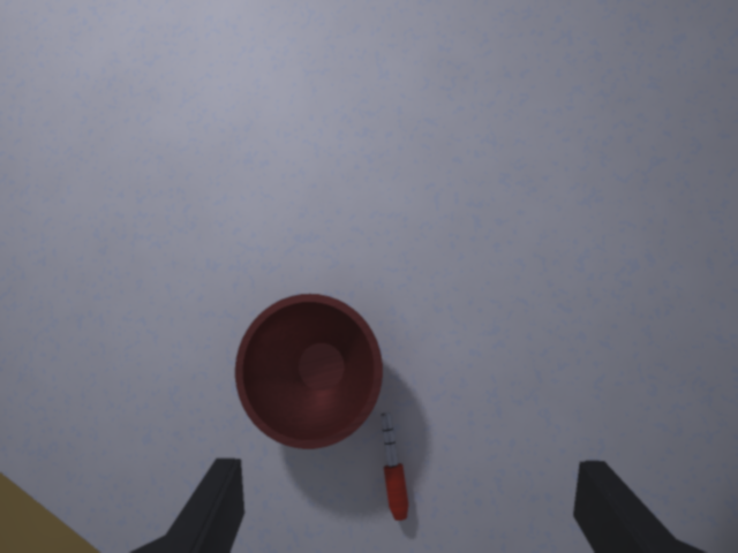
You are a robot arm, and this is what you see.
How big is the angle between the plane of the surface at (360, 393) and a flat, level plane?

55 degrees

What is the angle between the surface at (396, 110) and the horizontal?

0 degrees

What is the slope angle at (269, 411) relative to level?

62 degrees

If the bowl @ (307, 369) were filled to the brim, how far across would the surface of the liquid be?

7.5 centimetres

